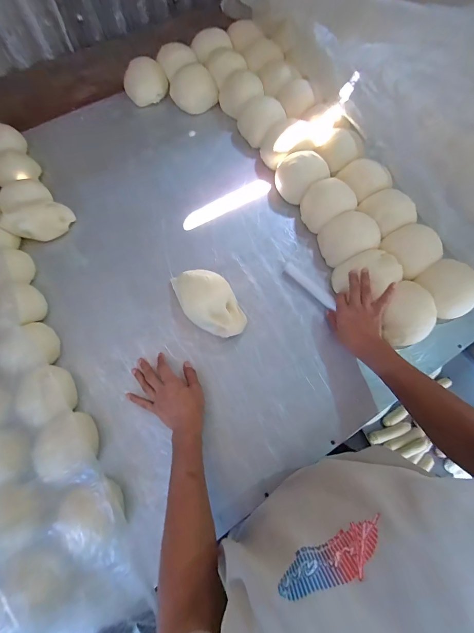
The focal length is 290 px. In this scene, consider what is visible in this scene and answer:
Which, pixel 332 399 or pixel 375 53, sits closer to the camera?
pixel 332 399

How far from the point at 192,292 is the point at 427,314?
44.8 centimetres

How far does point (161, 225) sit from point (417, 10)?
857 millimetres

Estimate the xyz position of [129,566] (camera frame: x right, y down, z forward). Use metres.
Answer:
(-0.149, 0.347, 0.397)

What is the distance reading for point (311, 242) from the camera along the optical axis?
2.105 feet

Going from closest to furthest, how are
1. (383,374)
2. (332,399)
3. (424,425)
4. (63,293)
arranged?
(424,425)
(383,374)
(332,399)
(63,293)

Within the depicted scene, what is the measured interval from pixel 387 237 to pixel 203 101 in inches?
23.03

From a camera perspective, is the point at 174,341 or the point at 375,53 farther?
the point at 375,53

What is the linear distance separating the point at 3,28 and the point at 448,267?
4.069ft

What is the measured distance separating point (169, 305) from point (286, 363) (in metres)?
0.26

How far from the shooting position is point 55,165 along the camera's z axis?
68.9 centimetres

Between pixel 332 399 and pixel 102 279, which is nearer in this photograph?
pixel 332 399

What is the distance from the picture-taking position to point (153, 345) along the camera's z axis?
0.57 m

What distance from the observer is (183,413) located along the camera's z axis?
1.582 feet

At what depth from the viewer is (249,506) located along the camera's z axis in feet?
1.52

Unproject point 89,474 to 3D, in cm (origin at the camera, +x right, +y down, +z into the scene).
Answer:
(-22.0, 23.6, 42.9)

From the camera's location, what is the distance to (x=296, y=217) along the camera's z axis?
66.0 cm

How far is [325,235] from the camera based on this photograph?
2.056 feet

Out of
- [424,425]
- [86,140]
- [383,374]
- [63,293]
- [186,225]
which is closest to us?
[424,425]

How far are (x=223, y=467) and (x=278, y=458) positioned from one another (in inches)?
3.78

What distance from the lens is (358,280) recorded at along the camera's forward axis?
53.3cm

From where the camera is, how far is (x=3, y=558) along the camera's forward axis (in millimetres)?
374

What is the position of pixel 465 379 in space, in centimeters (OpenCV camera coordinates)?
(108.0, 29.8, 135.4)
